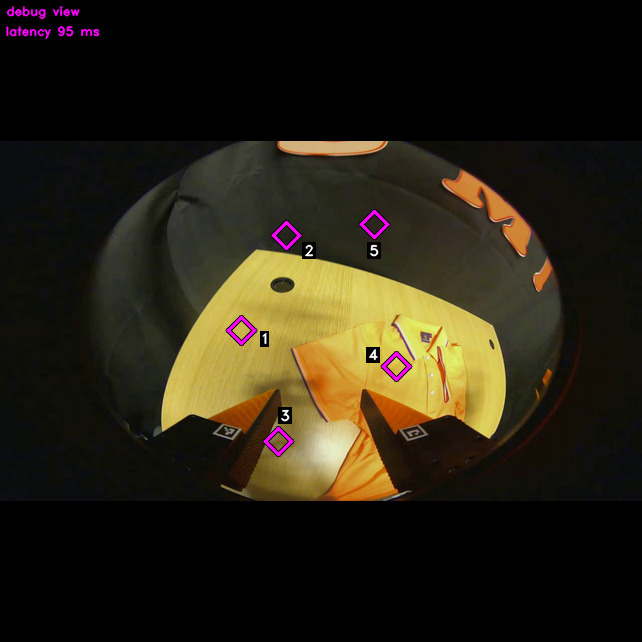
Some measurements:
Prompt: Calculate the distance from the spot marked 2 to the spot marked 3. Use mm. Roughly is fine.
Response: 548 millimetres.

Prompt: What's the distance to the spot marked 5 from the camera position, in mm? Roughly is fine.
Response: 321 millimetres.

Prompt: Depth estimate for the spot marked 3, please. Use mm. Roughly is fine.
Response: 168 millimetres.

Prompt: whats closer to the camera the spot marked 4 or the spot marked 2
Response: The spot marked 4.

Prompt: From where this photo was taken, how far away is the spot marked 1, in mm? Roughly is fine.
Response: 265 millimetres.

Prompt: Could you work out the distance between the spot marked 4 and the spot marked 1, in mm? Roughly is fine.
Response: 301 millimetres.

